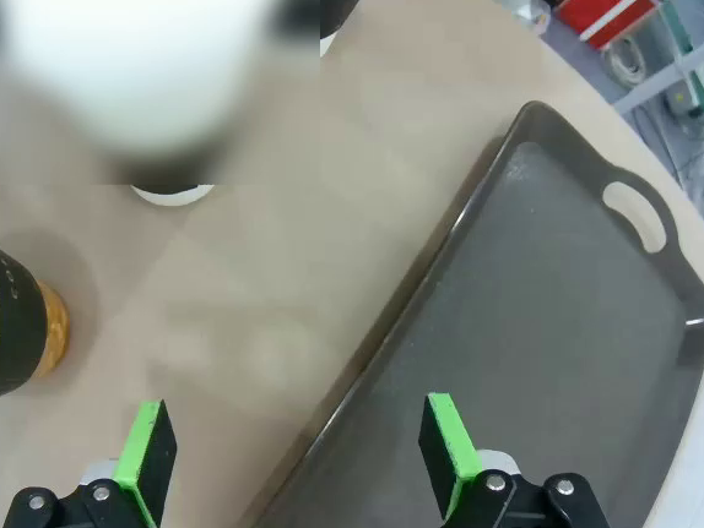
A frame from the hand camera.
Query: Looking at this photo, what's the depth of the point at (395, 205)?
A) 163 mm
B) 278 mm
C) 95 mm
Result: B) 278 mm
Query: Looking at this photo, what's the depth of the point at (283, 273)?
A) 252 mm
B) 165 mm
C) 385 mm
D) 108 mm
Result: A) 252 mm
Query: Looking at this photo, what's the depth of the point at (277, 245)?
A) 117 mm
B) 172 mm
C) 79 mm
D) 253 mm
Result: D) 253 mm
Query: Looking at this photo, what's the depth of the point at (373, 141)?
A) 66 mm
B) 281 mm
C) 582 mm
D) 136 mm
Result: B) 281 mm
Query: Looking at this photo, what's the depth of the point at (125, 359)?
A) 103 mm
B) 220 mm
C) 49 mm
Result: B) 220 mm
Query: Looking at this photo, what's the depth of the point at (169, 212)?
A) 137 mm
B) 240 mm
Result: B) 240 mm
